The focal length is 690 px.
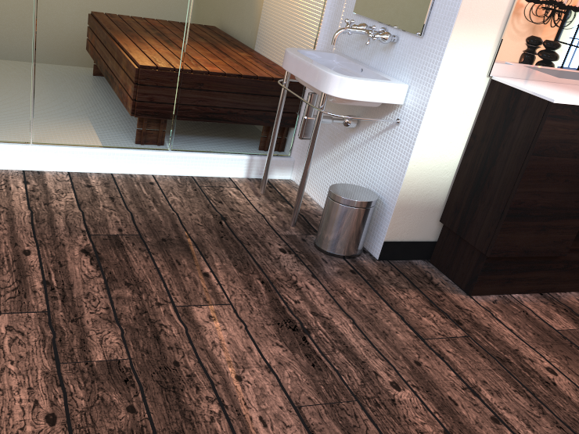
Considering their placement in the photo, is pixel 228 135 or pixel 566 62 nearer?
pixel 566 62

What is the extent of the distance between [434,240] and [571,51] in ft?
3.14

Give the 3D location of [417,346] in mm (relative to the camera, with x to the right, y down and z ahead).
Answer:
(455, 463, 2467)

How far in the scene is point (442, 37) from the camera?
275 centimetres

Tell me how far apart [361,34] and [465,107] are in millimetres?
568

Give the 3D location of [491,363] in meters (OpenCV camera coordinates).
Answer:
(0.71, 0.52, 2.46)

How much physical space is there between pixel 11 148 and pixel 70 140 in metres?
0.28

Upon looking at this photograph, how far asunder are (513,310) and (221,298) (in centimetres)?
123

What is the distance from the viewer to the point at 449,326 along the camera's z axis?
8.70 feet

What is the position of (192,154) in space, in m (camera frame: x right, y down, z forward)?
(-0.51, -0.33, 3.65)

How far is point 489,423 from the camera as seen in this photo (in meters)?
2.13

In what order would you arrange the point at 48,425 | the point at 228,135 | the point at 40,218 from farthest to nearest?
the point at 228,135 > the point at 40,218 > the point at 48,425

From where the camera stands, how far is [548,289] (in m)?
3.10

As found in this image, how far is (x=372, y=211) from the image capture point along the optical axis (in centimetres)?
301

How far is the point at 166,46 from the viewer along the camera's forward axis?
3365mm

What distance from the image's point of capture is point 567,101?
8.42 ft

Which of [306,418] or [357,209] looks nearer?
[306,418]

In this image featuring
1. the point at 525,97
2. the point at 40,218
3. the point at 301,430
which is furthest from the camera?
the point at 40,218

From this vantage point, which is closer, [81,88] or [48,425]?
[48,425]

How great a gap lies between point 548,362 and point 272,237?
1256mm

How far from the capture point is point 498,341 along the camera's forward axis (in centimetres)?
262

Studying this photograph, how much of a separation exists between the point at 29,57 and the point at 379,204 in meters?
1.72

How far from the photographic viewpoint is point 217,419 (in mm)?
1897
